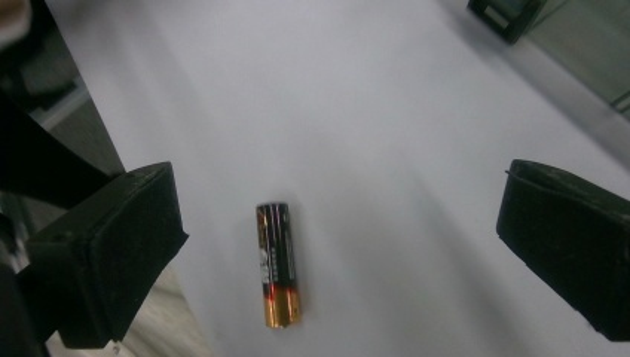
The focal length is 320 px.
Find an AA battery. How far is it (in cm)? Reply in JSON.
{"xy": [278, 264], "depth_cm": 13.1}
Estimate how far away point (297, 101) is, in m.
0.158
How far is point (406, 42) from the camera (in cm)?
15.3
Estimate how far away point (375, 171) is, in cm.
14.2
